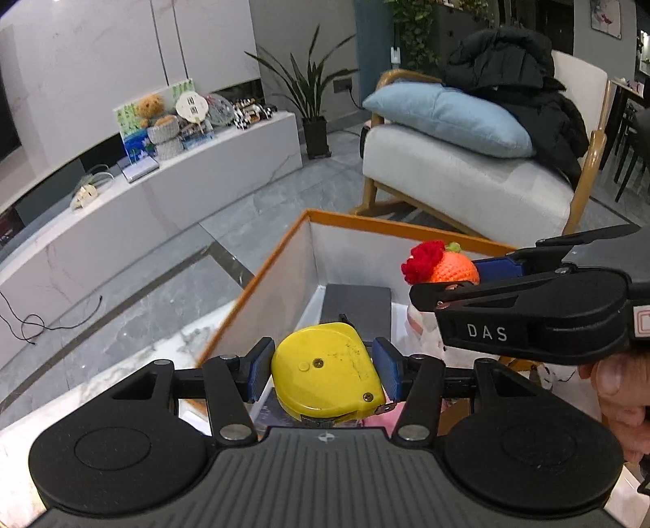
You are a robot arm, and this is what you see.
Q: As seen in the photo, which lies farther from the camera: the surface at (356, 390) or the dark grey block? Tell me briefly.
A: The dark grey block is the more distant one.
Q: Report the depth value at the surface at (127, 312). I need it in mm. Tell me briefly.
A: 902 millimeters from the camera.
Q: Point to a yellow tape measure, then give the depth in mm.
A: (327, 372), 127 millimeters
Q: Which lies at a shorter distance from the camera: the surface at (488, 350) or the surface at (527, 87)? Tell me briefly.
A: Looks like the surface at (488, 350).
Q: What's the spatial distance between the open orange-rimmed box located at (390, 226) and the surface at (330, 102) in mm? Tell me briefly.
A: ~1816 millimeters
